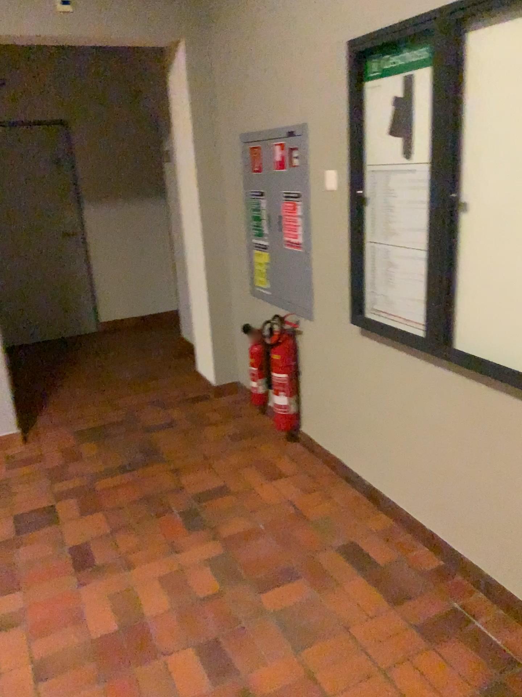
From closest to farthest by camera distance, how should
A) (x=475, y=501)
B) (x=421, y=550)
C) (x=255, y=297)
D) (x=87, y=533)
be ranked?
1. (x=475, y=501)
2. (x=421, y=550)
3. (x=87, y=533)
4. (x=255, y=297)

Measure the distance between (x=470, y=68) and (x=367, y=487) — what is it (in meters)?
1.88

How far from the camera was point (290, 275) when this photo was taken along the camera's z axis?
3.14 meters

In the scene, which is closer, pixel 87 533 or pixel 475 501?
pixel 475 501

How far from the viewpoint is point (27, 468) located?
129 inches

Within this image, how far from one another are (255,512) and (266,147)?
190cm

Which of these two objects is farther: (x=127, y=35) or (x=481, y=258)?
(x=127, y=35)

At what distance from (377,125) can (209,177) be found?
5.70 ft

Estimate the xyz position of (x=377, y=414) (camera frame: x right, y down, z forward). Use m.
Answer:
(0.53, 0.33, 2.60)

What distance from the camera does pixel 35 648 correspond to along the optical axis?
2.04 m

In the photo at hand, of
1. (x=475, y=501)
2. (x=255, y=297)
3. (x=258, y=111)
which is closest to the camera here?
(x=475, y=501)

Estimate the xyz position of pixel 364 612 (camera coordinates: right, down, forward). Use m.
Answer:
(0.38, 0.99, 2.10)

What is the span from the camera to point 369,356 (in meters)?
2.59

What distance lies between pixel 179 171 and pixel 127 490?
2.08m

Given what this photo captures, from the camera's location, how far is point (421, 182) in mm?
2066

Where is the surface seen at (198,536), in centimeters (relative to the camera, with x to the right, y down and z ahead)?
(-27, 87, 258)

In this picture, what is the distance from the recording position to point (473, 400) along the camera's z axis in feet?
6.63

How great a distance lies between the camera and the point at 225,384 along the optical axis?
13.6 ft

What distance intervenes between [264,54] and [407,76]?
3.99ft

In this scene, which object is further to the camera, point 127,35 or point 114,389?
point 114,389

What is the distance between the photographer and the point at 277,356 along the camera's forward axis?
10.6 feet

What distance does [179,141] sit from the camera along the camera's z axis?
371cm

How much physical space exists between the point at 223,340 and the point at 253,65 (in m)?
1.76
